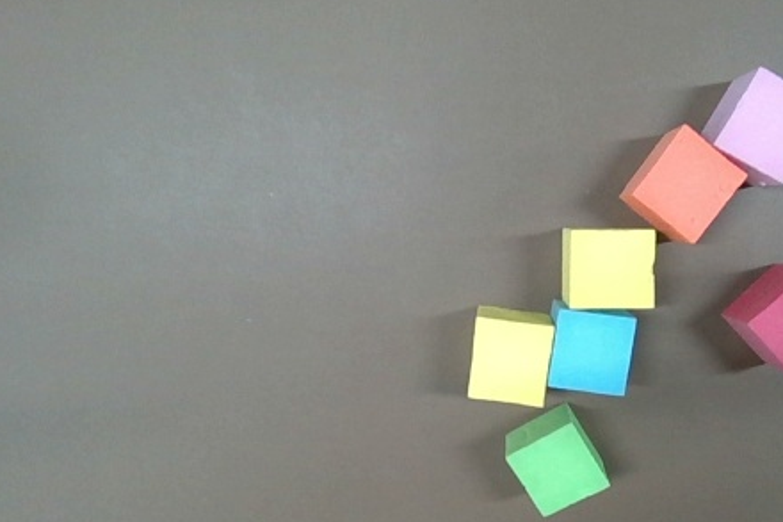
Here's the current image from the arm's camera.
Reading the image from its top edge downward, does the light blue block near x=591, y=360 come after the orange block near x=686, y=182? Yes
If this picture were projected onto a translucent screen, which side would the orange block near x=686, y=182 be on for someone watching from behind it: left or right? Left
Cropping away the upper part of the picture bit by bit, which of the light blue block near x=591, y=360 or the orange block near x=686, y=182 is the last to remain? The light blue block
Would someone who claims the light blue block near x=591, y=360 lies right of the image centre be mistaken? No
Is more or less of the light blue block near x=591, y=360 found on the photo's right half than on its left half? More
